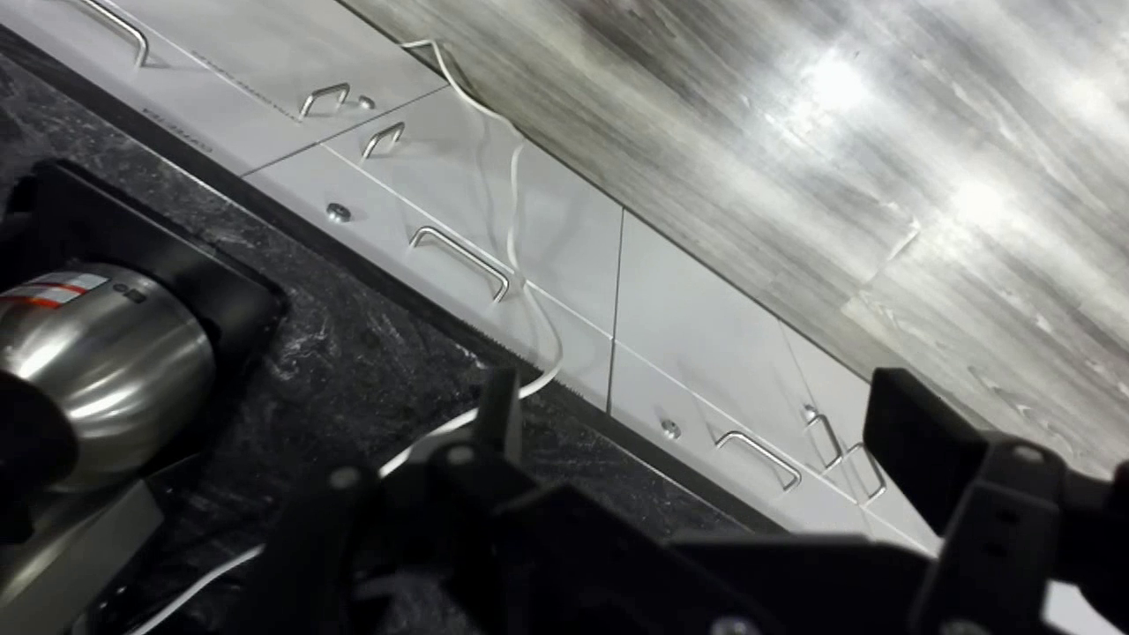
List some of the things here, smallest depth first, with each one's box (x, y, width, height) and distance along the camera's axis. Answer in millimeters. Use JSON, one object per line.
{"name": "white cabinet", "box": [0, 0, 301, 173], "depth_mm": 606}
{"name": "white cabinet", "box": [247, 146, 364, 262], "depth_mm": 649}
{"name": "white cabinet", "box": [610, 344, 260, 190], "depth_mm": 746}
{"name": "white cabinet", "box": [113, 0, 332, 159], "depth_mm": 930}
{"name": "white cabinet", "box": [326, 88, 297, 246], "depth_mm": 951}
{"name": "white cabinet", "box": [616, 214, 226, 260], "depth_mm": 1061}
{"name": "white cabinet", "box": [781, 324, 159, 226], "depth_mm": 1276}

